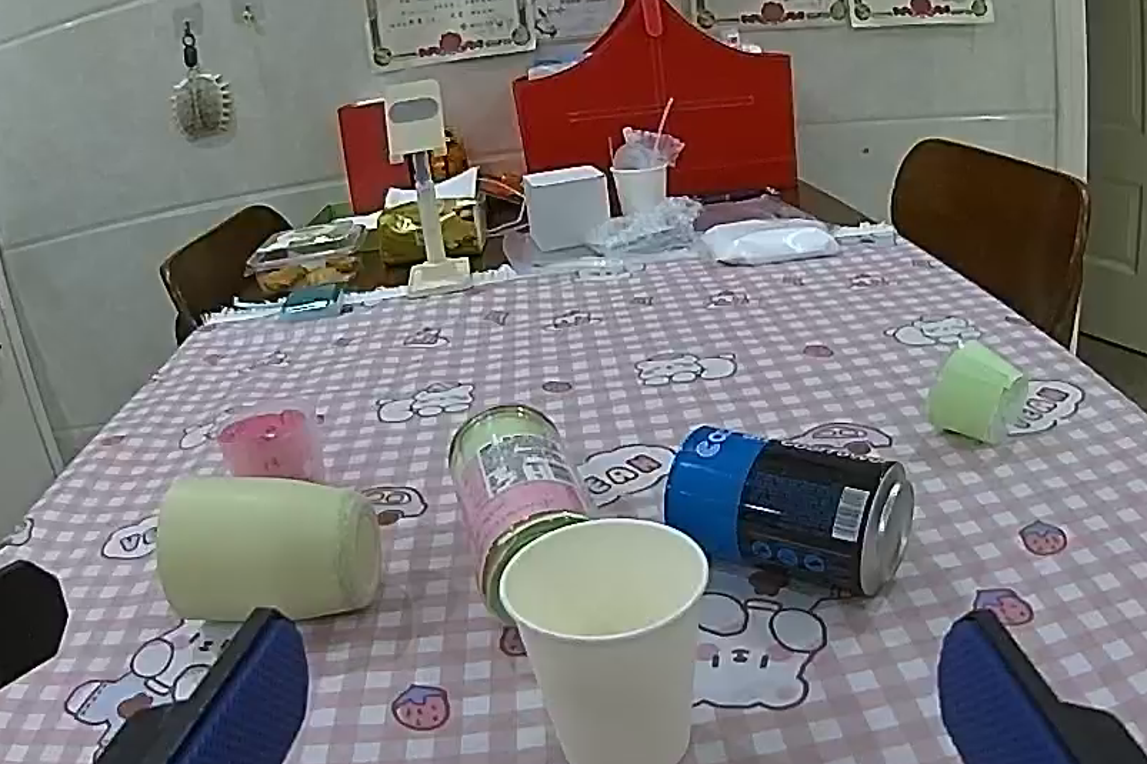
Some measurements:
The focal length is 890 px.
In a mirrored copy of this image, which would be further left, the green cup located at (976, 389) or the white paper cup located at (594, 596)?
The green cup.

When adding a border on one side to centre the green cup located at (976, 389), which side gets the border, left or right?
Right.

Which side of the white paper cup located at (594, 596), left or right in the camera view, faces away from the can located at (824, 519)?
Left.

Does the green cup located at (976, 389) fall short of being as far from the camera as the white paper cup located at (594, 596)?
No.

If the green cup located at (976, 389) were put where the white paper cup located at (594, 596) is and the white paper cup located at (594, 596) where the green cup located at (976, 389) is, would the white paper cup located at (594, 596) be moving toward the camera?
No.

